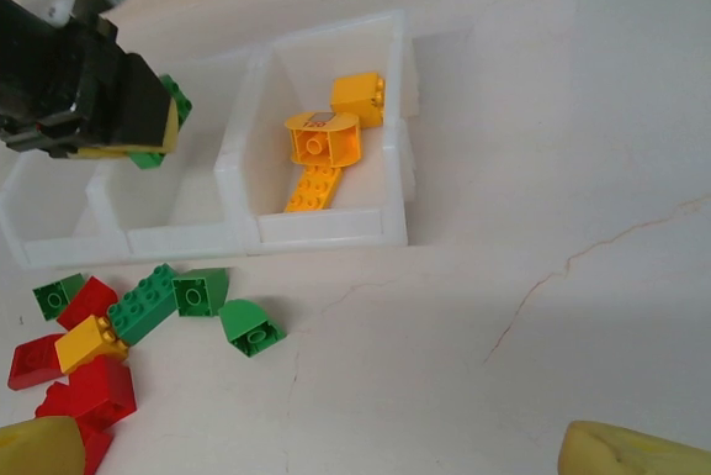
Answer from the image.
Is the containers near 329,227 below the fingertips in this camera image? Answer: No.
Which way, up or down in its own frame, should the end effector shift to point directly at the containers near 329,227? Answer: For pointing at the containers near 329,227, the required vertical shift in the end effector's frame is down.
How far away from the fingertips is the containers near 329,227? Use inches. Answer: The fingertips are 9.7 inches from the containers near 329,227.
